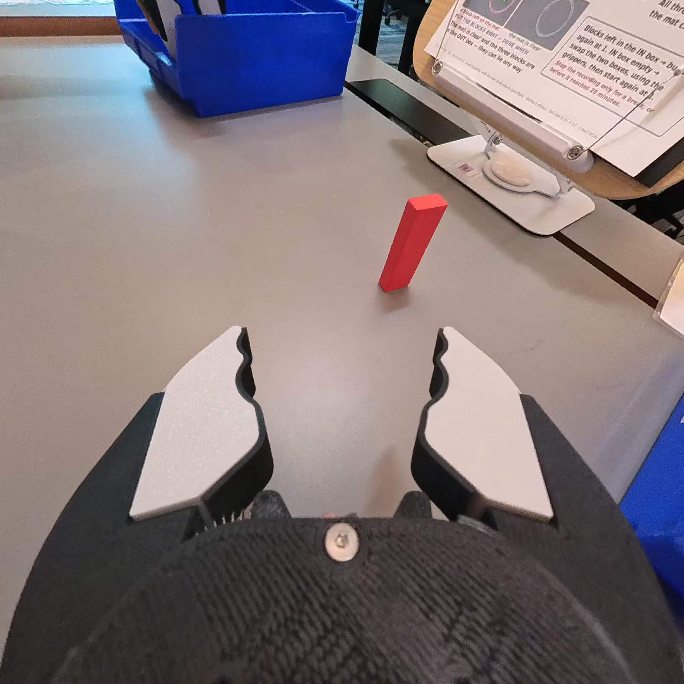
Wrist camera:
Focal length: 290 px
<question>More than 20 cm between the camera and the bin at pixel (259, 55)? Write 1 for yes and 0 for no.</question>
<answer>1</answer>
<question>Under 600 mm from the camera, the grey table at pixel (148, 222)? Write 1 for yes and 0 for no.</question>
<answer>1</answer>
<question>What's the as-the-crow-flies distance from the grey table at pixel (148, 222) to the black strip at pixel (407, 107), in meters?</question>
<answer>~0.501 m</answer>
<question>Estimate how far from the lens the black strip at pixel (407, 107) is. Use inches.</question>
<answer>~20.7 in</answer>
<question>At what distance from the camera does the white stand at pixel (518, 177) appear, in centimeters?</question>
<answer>~41.9 cm</answer>
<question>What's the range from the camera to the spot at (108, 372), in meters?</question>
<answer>~0.207 m</answer>
